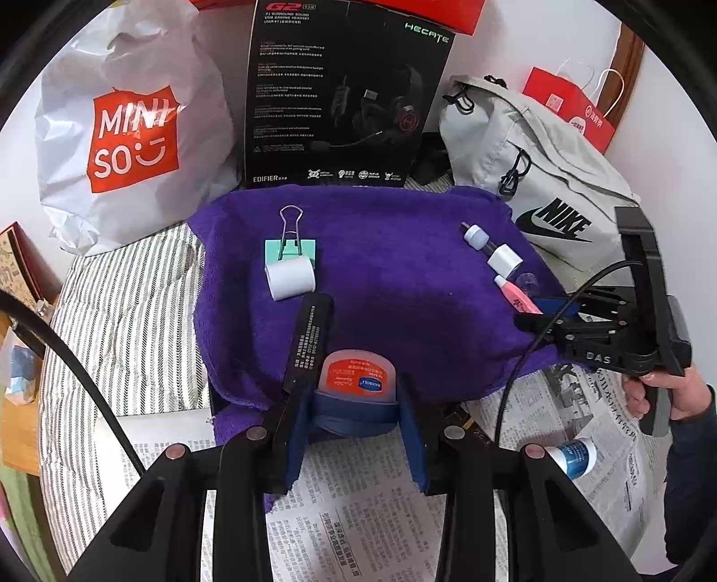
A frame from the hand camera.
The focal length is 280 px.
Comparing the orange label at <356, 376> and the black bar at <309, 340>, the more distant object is the black bar.
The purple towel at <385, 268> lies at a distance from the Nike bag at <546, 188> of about 25 cm.
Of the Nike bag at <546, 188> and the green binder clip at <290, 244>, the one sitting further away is the Nike bag.
